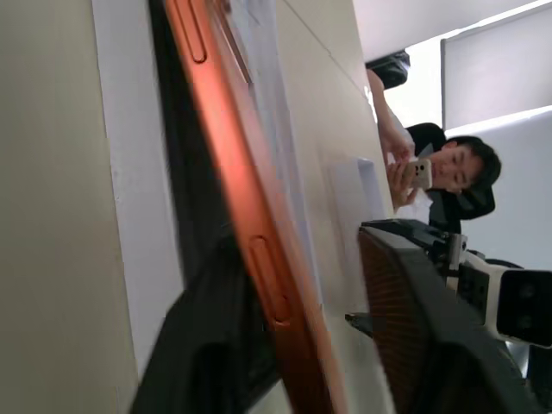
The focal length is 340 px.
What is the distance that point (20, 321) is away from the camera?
6.9 centimetres

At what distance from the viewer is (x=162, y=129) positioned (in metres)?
0.107

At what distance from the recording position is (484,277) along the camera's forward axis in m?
0.231

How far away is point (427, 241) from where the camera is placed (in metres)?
0.238

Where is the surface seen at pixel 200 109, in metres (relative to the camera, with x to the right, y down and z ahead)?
(-0.017, -0.022, 0.075)

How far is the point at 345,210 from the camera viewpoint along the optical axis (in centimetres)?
31.7

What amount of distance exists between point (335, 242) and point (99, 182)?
0.223 metres

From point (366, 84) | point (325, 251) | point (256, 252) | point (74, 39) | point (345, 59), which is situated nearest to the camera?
point (256, 252)

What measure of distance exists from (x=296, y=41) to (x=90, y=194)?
9.85 inches

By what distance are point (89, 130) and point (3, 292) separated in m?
0.046

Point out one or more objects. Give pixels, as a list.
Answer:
- phone (423, 173)

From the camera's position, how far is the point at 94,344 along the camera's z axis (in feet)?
0.270

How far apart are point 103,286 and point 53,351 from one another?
19mm

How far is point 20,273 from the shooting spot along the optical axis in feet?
0.233

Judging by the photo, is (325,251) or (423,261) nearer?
(423,261)

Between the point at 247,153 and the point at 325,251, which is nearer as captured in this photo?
the point at 247,153

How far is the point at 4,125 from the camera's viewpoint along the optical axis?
73 mm

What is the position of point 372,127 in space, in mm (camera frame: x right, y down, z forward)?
(171, -144, 599)
